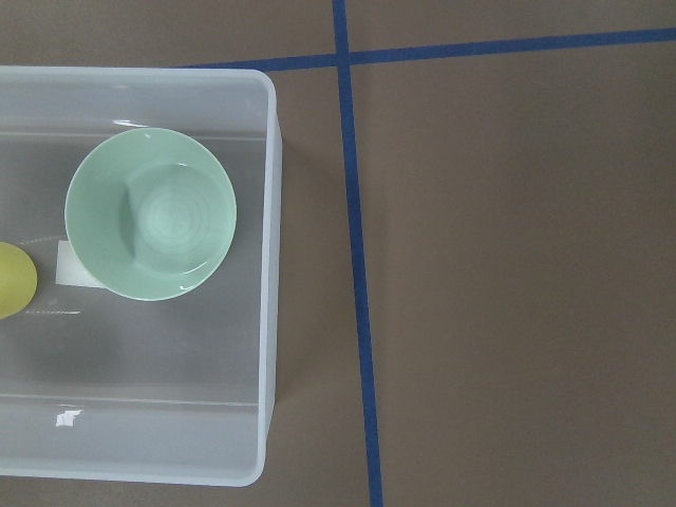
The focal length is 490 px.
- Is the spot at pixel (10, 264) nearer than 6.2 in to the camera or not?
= No
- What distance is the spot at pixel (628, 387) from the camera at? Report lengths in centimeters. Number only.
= 37.5
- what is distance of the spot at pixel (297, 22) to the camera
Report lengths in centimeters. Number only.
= 38.1
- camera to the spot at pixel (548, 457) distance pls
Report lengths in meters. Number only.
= 0.375
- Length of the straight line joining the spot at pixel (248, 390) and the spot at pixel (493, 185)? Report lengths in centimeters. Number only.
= 24.5
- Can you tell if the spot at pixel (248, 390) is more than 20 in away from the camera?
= No
